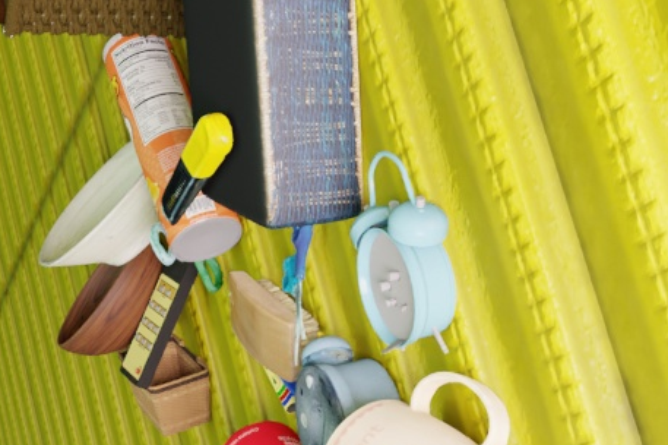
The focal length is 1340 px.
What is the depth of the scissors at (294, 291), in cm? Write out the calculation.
Edges: (303, 225), (295, 364)
Real span parallel to the image plane ≈ 9.9 cm
Apparent span = √((303 − 295)² + (364 − 225)²) = 139 px
Distance from the camera = focal length × real span / apparent span = 1340 × 9.9 / 139 = 95.4 cm
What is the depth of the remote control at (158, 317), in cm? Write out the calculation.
Edges: (185, 262), (133, 385)
Real span parallel to the image plane ≈ 12.4 cm
Apparent span = √((185 − 133)² + (385 − 262)²) = 134 px
Distance from the camera = focal length × real span / apparent span = 1340 × 12.4 / 134 = 124.0 cm
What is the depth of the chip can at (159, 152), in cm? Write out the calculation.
Edges: (135, 36), (212, 257)
Real span parallel to the image plane ≈ 20.1 cm
Apparent span = √((212 − 135)² + (257 − 36)²) = 234 px
Distance from the camera = focal length × real span / apparent span = 1340 × 20.1 / 234 = 115.1 cm
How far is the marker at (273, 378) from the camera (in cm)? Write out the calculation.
Edges: (267, 282), (284, 409)
Real span parallel to the image plane ≈ 10.5 cm
Apparent span = √((284 − 267)² + (409 − 282)²) = 128 px
Distance from the camera = focal length × real span / apparent span = 1340 × 10.5 / 128 = 109.9 cm
